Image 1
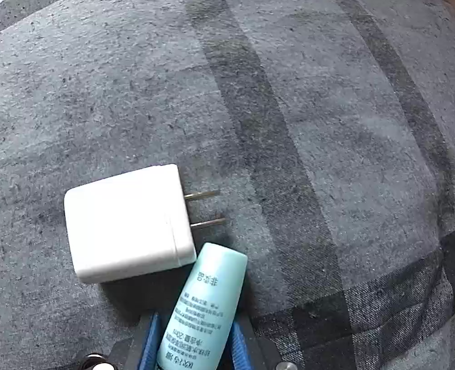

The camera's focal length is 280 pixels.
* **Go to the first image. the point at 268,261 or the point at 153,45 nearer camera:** The point at 268,261.
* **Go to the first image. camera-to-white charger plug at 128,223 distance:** 10.1 centimeters.
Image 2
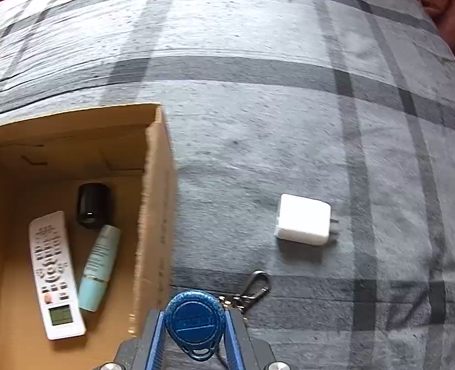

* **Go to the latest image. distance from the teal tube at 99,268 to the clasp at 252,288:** 15.1 centimeters.
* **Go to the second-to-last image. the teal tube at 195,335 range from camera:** 9.2 centimeters.
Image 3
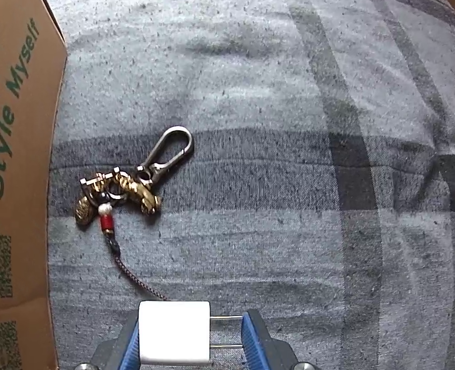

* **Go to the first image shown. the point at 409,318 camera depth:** 11.8 centimeters.
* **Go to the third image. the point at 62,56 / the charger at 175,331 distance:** 21.9 centimeters.
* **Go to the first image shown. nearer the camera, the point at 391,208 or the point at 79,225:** The point at 79,225.
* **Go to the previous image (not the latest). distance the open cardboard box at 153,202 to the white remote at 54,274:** 14.8 centimeters.
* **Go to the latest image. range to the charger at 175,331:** 9.5 centimeters.
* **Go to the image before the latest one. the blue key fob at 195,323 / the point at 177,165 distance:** 22.0 centimeters.
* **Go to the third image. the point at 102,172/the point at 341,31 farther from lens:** The point at 341,31.
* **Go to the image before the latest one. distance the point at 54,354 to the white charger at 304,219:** 30.0 centimeters.
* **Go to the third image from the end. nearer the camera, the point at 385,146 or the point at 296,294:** The point at 296,294.
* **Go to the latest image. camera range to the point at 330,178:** 17.1 centimeters.
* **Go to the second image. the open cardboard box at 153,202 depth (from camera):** 19.9 centimeters.
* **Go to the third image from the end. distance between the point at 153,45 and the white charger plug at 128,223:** 10.6 centimeters.
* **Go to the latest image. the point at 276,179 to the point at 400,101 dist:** 13.9 centimeters.
